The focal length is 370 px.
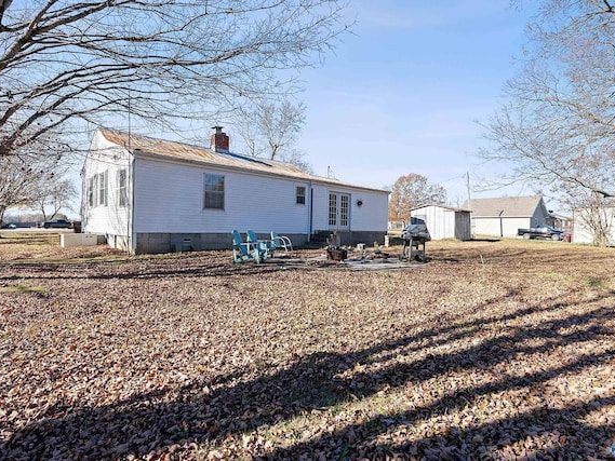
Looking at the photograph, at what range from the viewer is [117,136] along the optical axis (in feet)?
22.0

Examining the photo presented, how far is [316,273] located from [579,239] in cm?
2641

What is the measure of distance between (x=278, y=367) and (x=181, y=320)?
203 cm

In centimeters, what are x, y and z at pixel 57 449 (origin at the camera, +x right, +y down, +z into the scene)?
(-158, 139, 239)

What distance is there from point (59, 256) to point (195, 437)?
11267 mm

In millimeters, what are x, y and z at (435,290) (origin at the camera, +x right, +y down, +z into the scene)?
(2481, 1174, 7101)

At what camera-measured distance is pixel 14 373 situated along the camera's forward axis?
3.41m

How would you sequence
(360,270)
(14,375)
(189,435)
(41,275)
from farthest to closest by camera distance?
(360,270), (41,275), (14,375), (189,435)

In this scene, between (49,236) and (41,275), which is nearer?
(41,275)

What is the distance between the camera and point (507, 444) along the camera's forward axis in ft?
7.82

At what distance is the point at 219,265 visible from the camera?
1014cm

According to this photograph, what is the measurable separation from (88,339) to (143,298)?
195 centimetres

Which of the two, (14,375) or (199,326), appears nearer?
(14,375)

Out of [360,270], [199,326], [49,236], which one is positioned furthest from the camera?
[49,236]

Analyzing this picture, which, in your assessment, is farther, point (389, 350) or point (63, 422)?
point (389, 350)

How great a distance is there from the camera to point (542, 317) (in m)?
5.31

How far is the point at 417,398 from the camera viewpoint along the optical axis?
2952 mm

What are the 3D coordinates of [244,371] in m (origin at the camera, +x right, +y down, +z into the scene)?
(-0.58, 1.32, 3.45)

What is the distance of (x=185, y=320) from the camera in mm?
5015

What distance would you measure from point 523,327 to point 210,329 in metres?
4.10

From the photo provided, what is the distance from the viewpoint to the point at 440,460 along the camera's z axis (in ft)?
7.35

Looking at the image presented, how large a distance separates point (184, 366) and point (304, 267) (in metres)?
6.68

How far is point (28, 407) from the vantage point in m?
2.86
